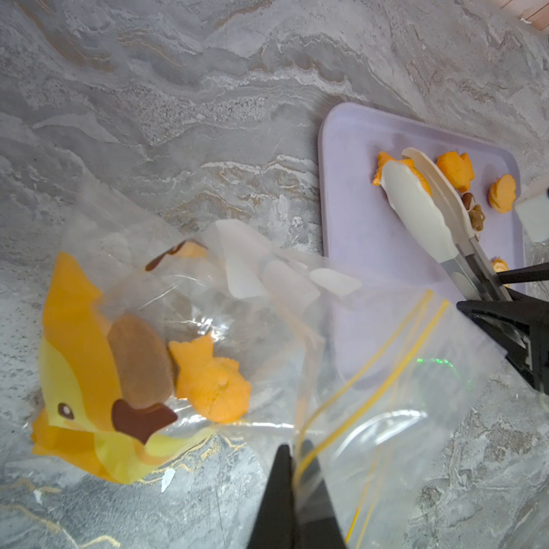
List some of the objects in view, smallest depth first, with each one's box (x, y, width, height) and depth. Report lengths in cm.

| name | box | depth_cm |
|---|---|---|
| light purple tray | [318, 102, 206, 200] | 26.2 |
| orange pastry | [436, 151, 39, 42] | 30.6 |
| brown pastry | [469, 204, 16, 28] | 32.1 |

